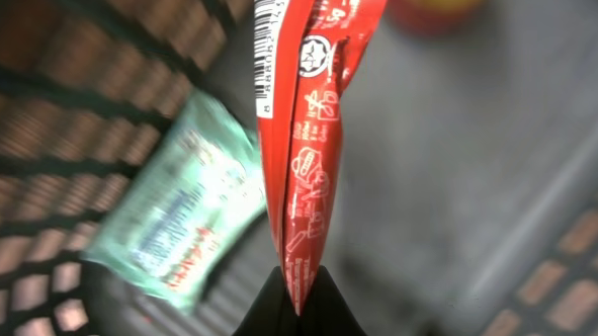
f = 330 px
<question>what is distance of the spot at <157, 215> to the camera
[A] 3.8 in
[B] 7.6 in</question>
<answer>[B] 7.6 in</answer>
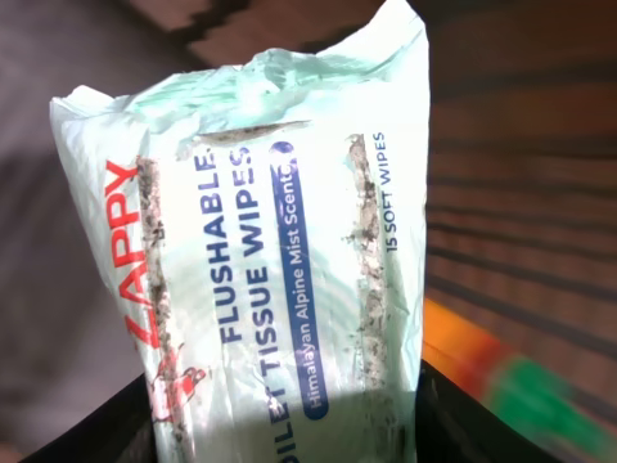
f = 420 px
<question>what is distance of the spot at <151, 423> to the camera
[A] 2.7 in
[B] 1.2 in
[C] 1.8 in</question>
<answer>[A] 2.7 in</answer>
